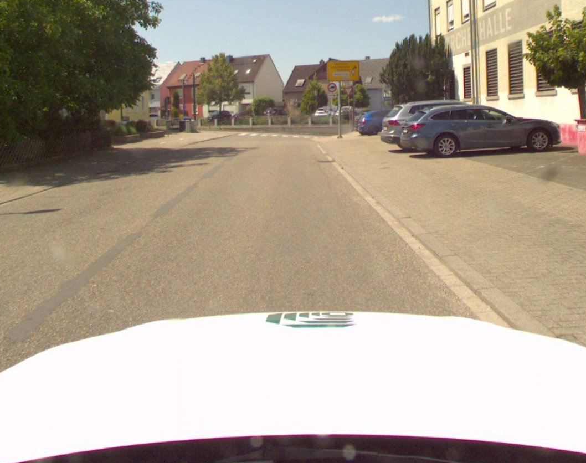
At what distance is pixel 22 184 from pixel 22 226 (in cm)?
636

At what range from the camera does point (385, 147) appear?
67.1 ft

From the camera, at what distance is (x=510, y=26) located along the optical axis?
20065mm

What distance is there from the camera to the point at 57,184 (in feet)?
45.6

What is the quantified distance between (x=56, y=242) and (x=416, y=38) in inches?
1016

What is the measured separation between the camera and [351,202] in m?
9.04

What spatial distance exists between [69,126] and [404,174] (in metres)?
15.7

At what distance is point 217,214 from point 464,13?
22.2 metres

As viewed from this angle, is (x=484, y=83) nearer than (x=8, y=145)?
No

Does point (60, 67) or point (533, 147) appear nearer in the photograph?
point (533, 147)

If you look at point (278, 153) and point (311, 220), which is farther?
point (278, 153)

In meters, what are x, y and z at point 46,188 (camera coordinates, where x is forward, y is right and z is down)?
(13.26, -5.97, -1.06)

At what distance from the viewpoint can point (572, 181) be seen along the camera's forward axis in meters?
9.83

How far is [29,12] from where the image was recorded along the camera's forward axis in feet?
51.5

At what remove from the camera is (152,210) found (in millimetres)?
8840

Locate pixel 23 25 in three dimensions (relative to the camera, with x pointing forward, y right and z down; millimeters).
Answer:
(15216, -8033, -5997)

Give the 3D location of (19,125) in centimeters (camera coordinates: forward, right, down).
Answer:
(1727, -888, -338)

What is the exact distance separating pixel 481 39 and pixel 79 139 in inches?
720

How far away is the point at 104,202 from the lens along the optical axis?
9846 millimetres

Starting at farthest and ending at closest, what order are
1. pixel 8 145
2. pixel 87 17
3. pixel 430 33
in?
1. pixel 430 33
2. pixel 87 17
3. pixel 8 145

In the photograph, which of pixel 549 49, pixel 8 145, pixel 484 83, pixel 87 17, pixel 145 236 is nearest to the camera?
pixel 145 236

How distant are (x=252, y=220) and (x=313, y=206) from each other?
1.37 m

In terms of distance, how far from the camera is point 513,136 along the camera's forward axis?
15181 millimetres
